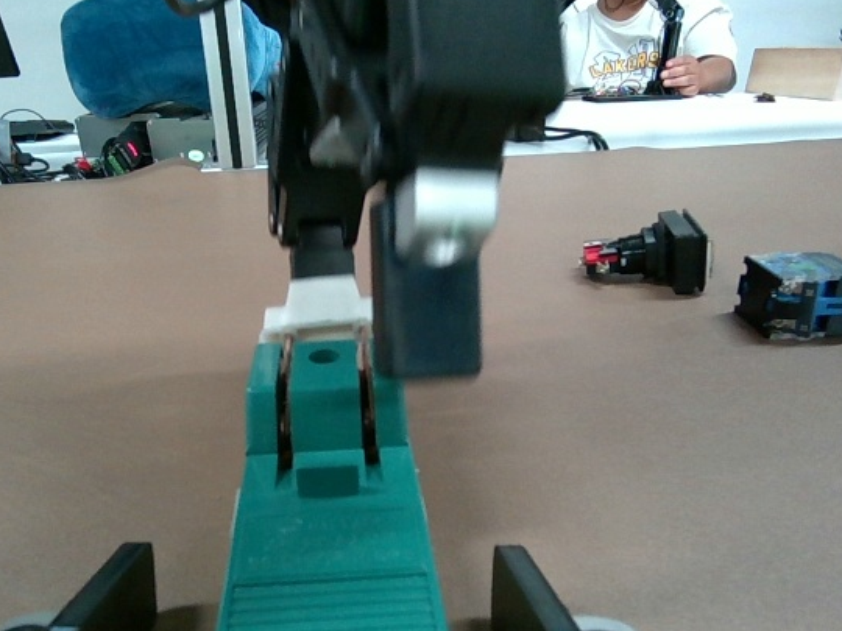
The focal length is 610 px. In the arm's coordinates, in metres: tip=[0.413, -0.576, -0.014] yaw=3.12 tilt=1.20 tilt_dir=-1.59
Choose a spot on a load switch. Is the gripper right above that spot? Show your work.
Load switch: pixel (328, 499)
Going straight down, the gripper lands at: (325, 579)
Offset right in the picture ~ 0.004 m
Offset up in the picture ~ -0.010 m, ignoring height (the point only appears above the landing spot because of the viewpoint)
Picture right, in the arm's axes = (cos(yaw), sin(yaw)) = (cos(3.12), sin(3.12)) = (-1.000, 0.022)
Picture up, in the arm's axes = (-sin(yaw), cos(yaw)) = (-0.022, -1.000)
Move = offset right * picture right + offset up * picture up = 0.004 * (-1.000, 0.022) + (-0.010) * (-0.022, -1.000) = (-0.004, 0.010) m
New position = tip + move = (0.413, -0.576) + (-0.004, 0.010) = (0.409, -0.566) m
Distance to move = sqrt((-0.004)**2 + 0.010**2) = 0.011 m
Lined up (within 0.02 m)? 0.011 < 0.02, so yes
